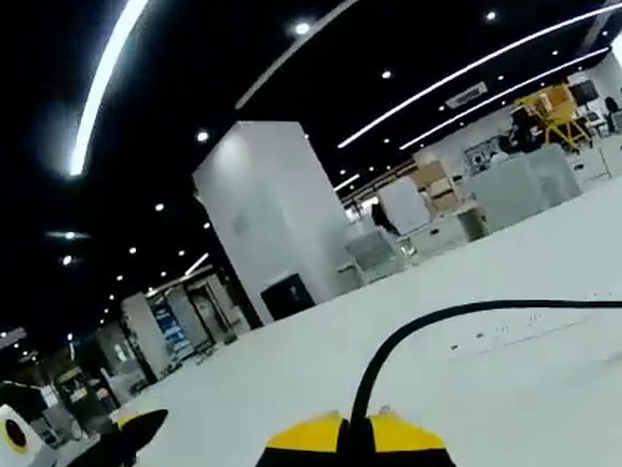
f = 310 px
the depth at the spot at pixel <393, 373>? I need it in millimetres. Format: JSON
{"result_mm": 360}

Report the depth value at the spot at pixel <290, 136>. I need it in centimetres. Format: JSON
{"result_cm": 357.0}

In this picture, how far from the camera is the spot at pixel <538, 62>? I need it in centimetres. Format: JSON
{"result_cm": 435.8}

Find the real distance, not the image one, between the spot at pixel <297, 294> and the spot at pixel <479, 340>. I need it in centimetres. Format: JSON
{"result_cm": 253.6}

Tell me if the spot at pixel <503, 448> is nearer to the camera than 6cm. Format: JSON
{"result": false}

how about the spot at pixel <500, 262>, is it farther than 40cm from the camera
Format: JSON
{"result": true}

